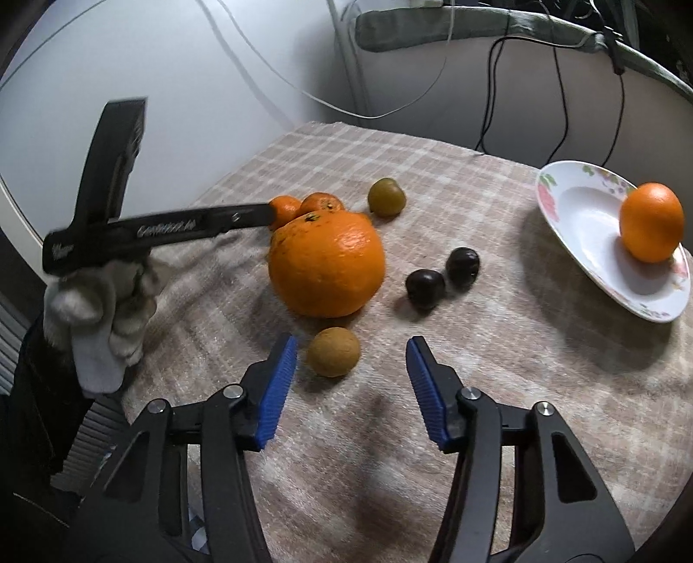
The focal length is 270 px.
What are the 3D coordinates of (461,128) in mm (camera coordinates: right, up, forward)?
(196, 252, 386)

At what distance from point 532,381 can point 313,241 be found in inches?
5.81

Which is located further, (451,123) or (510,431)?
(451,123)

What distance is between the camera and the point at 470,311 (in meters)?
0.154

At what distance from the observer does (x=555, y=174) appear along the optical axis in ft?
0.576

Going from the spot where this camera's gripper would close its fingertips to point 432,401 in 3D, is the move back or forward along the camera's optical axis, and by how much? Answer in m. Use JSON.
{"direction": "back", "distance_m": 0.053}

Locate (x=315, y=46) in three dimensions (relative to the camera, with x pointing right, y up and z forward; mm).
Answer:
(-61, 424, 361)

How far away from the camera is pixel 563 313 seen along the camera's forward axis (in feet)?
0.437

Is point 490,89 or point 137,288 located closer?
point 137,288

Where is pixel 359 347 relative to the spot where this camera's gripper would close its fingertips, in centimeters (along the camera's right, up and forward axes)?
(0.4, -0.3, 1.0)

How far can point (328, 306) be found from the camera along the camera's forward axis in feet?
0.471

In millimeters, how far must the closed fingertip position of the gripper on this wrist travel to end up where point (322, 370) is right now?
22

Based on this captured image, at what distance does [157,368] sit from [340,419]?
6.26 inches

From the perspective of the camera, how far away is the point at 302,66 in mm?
371

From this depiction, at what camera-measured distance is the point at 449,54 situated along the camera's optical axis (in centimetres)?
29.1

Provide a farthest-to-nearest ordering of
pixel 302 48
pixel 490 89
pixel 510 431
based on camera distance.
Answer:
1. pixel 302 48
2. pixel 490 89
3. pixel 510 431

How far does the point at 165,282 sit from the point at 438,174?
267mm

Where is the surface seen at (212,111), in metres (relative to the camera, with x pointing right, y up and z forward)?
(-0.203, 0.241, 0.306)

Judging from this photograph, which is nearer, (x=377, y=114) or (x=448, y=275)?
(x=448, y=275)

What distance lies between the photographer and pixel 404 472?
103 mm

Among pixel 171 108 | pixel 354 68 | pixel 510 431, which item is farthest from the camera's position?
pixel 354 68

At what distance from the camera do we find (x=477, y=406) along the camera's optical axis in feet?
0.216

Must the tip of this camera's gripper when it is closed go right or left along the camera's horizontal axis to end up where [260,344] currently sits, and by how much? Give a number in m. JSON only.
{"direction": "left", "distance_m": 0.060}

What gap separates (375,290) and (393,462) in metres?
0.097

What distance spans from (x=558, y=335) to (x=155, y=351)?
1.004ft

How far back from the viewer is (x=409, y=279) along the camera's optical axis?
0.522 ft

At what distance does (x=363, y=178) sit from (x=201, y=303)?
0.200 meters
